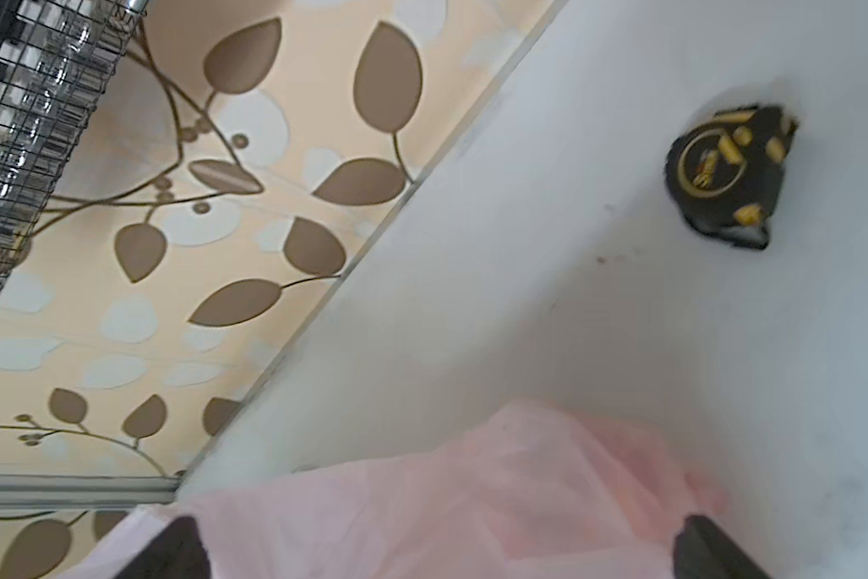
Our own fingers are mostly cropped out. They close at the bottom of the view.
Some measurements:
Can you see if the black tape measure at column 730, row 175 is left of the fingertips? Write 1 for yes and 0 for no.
0
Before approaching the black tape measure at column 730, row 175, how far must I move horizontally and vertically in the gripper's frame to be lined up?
right: 6.7 inches, then down: 1.4 inches
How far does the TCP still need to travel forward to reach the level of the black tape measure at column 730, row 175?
9.4 inches
